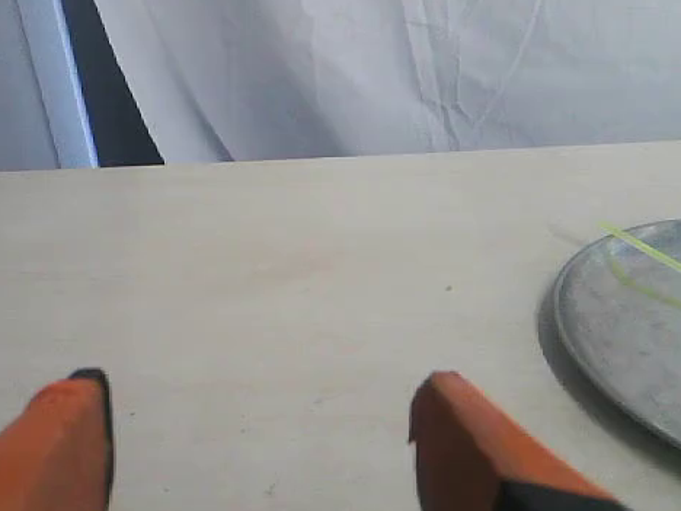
### Which border of the image, left or right, is nearer to the stick at 664,258?
right

### To make the centring error on the stick at 664,258 worse, should the camera be rotated right or left?
left

